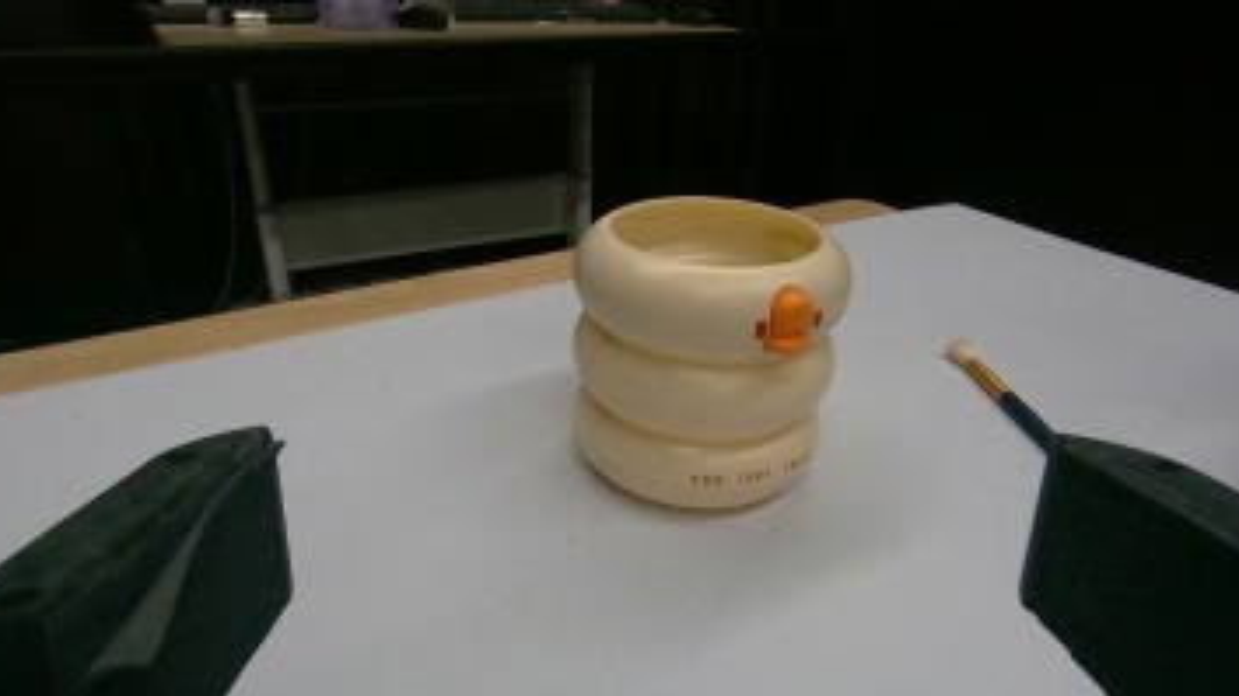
Operator: The thing at (708, 351) is how far from the camera (centimeters)? Tell me briefly.
Robot: Close to 25.5 centimeters.
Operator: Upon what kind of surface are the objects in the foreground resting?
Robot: A white-covered tabletop
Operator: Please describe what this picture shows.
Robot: A cream-coloured, ring-tiered container with an orange beak-like decoration stands on a white surface near a small brush, with two dark gripper jaws visible at the lower edges.
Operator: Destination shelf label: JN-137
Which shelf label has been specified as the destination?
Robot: JN-137
Operator: How wide is the thing at (708, 351), so I know how far to open the claw (centimeters)? Tell me briefly.
Robot: Looks like 9.6 centimeters.
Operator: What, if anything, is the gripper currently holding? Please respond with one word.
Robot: Nothing
